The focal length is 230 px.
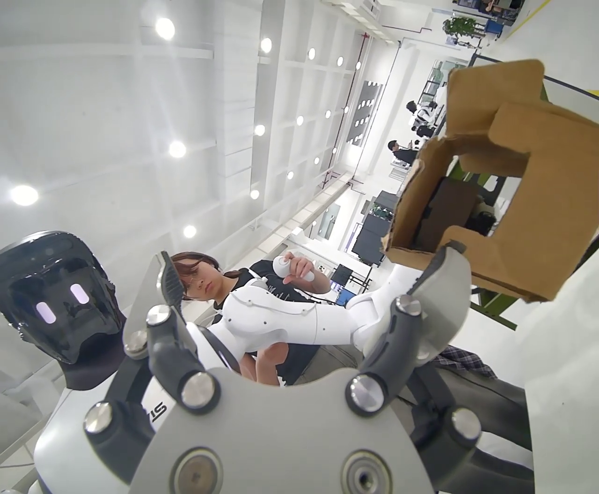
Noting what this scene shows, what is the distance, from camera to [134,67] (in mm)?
2507

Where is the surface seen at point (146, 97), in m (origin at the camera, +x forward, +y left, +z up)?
(2.772, 1.979, 1.813)

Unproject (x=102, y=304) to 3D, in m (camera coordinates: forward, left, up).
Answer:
(0.378, 0.350, -0.125)

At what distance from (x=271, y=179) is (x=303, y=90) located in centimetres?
196.0

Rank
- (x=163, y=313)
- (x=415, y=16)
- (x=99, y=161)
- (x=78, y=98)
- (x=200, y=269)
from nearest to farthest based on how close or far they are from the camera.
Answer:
(x=163, y=313)
(x=200, y=269)
(x=78, y=98)
(x=99, y=161)
(x=415, y=16)

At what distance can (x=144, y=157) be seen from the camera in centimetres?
302.3

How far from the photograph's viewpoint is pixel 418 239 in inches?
6.80

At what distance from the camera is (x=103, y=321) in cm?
37.3

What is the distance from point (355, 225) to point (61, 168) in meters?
5.429

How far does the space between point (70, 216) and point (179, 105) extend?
82.58 inches

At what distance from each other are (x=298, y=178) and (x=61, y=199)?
4386 millimetres

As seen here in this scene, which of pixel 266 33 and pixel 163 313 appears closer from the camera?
pixel 163 313

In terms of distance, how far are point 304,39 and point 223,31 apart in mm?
1655

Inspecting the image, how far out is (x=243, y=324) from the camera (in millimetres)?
439

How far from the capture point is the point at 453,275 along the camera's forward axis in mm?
79

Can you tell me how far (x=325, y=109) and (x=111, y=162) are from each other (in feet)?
14.496

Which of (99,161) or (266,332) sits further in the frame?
(99,161)

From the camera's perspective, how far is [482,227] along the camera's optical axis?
17.4 centimetres

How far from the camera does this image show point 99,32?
82.36 inches

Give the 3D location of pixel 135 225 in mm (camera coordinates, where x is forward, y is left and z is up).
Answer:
(3327, 2497, 157)

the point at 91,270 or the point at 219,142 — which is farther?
the point at 219,142

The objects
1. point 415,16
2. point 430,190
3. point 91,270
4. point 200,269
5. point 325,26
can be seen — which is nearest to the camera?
point 430,190

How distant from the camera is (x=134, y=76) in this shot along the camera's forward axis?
2548 mm
